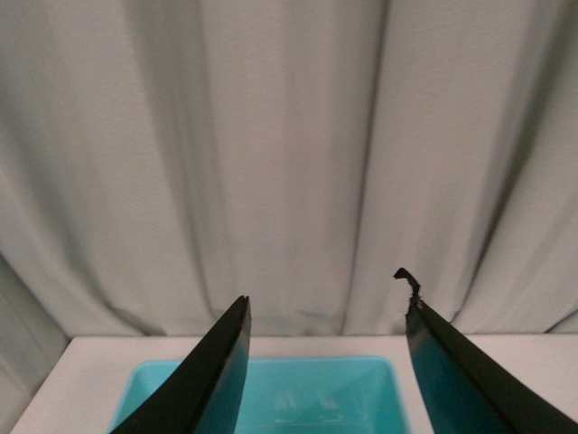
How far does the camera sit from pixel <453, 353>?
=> around 7.6 cm
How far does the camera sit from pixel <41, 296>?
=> around 41.4 cm
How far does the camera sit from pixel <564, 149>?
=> around 29.0 cm
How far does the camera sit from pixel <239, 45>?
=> around 25.4 cm
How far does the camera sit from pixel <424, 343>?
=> around 8.8 cm
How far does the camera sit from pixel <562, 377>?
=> around 42.4 cm
